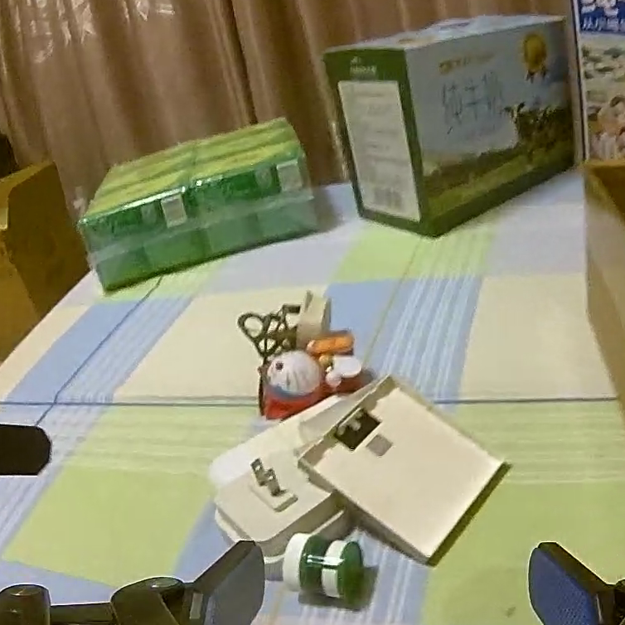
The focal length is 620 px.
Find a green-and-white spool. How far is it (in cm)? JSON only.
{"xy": [316, 566], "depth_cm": 29.2}
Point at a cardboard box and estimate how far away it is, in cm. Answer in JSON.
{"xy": [459, 110], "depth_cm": 57.5}
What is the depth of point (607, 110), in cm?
62.3
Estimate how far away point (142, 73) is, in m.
1.475
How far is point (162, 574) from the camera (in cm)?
33.6
